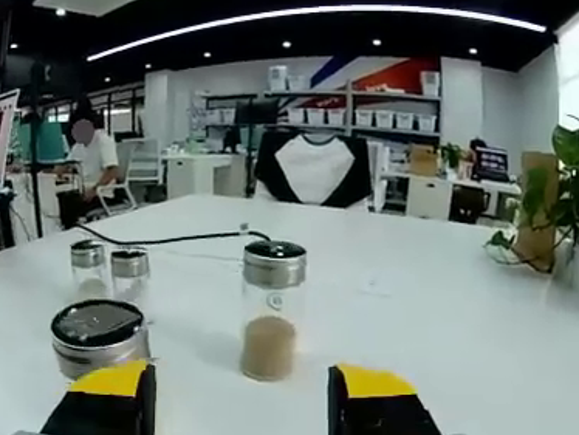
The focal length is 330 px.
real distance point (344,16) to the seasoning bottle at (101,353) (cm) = 510
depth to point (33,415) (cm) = 17
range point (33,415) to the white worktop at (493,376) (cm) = 44
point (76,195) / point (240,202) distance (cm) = 154
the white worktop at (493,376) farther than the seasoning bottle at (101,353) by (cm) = 15
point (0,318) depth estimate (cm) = 28
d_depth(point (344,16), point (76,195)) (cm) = 219
